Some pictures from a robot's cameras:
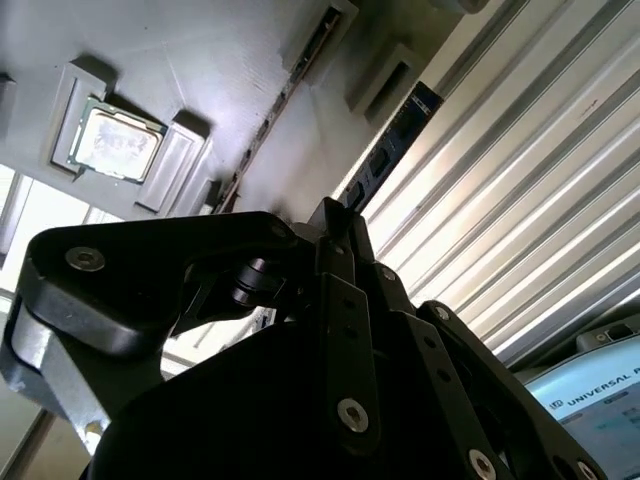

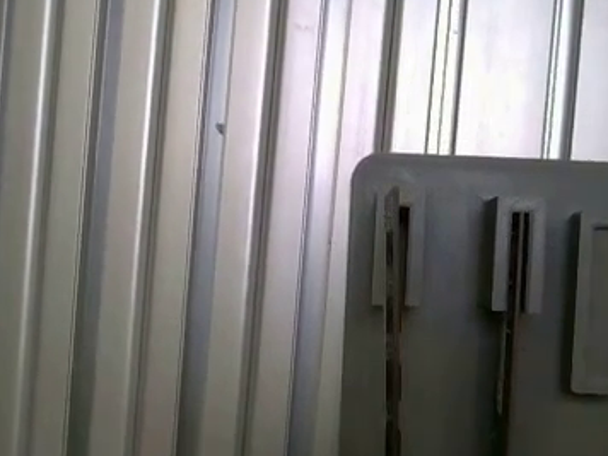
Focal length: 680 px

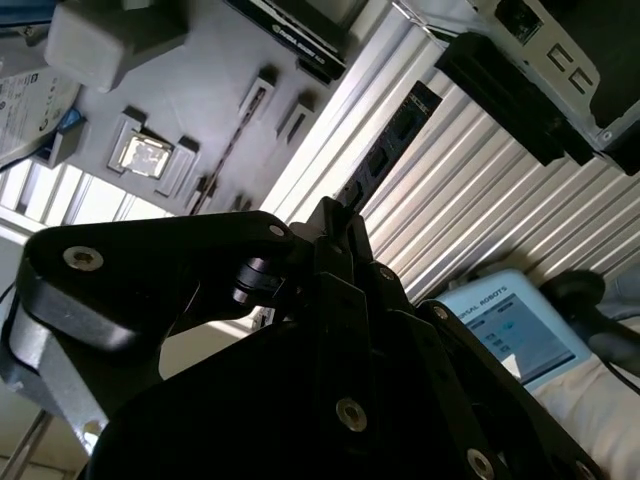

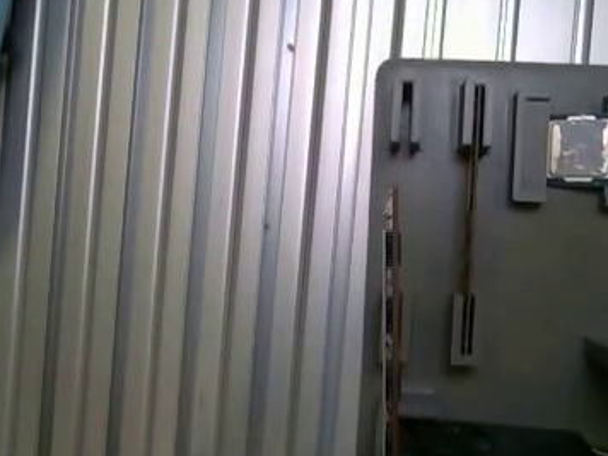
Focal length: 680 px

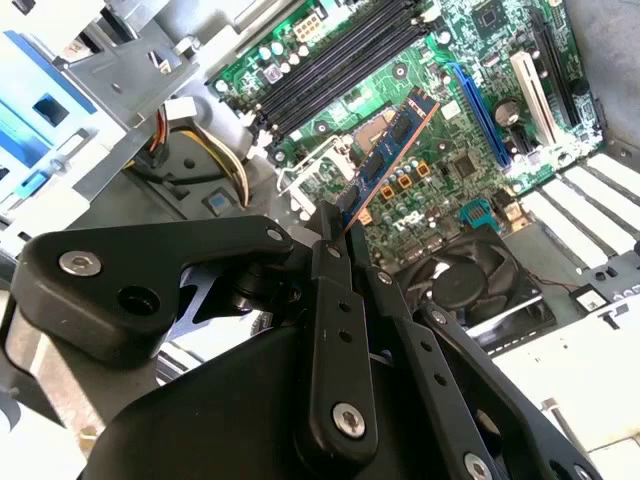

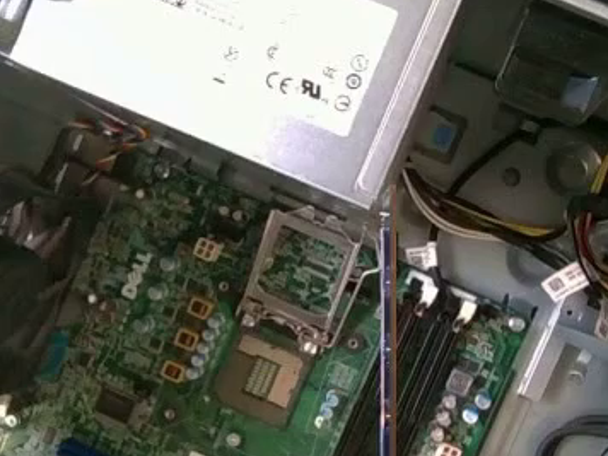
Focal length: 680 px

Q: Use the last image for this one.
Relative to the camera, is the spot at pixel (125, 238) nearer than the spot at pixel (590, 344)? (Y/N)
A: N
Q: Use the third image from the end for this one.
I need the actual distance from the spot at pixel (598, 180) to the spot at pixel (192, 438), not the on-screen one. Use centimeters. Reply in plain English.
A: Roughly 25.7cm.
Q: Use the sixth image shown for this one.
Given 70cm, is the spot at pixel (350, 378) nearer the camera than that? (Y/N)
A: Y
